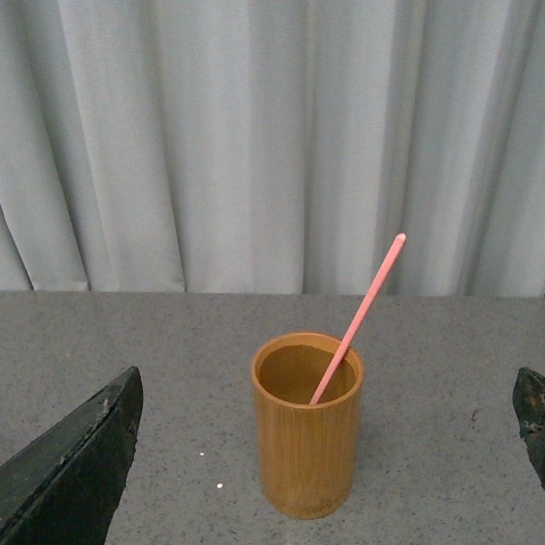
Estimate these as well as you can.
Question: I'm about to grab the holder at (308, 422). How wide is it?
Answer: Close to 7.4 cm.

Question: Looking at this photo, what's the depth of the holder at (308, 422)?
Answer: Roughly 30.6 cm from the viewpoint.

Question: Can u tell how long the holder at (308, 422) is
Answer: Around 14.9 cm long.

